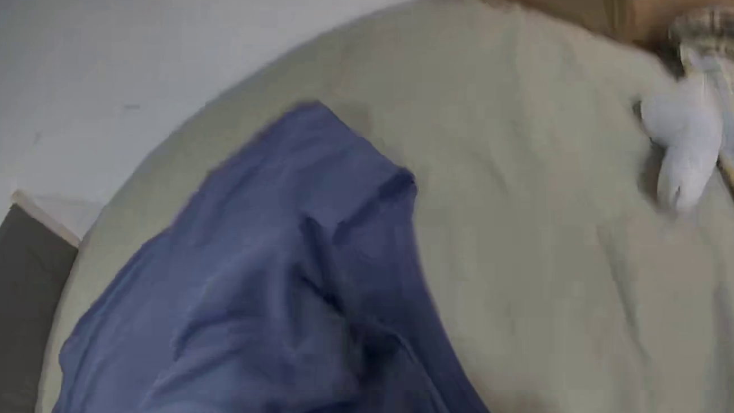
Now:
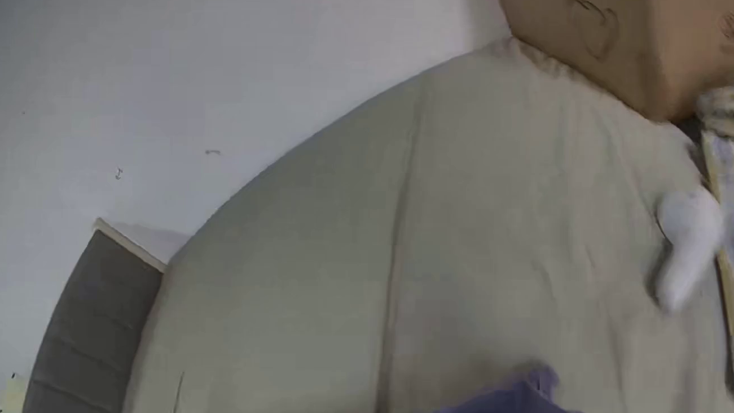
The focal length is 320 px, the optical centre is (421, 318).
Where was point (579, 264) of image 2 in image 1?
[543, 159]
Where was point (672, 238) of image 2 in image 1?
[665, 134]
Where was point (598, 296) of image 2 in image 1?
[575, 195]
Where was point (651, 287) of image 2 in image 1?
[647, 188]
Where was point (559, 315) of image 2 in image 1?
[519, 219]
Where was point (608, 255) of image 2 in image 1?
[582, 150]
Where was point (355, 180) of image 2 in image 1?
[266, 111]
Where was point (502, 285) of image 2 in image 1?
[432, 187]
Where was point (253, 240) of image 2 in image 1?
[155, 193]
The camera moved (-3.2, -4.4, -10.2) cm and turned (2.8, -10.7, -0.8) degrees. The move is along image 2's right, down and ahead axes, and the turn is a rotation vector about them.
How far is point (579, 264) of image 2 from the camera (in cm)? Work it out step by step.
In image 1: (543, 159)
Lens distortion: too large to triangulate
Depth by eye ~ 27.4 cm
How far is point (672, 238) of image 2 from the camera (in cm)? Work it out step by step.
In image 1: (665, 134)
Lens distortion: too large to triangulate
Depth by eye ~ 23.0 cm
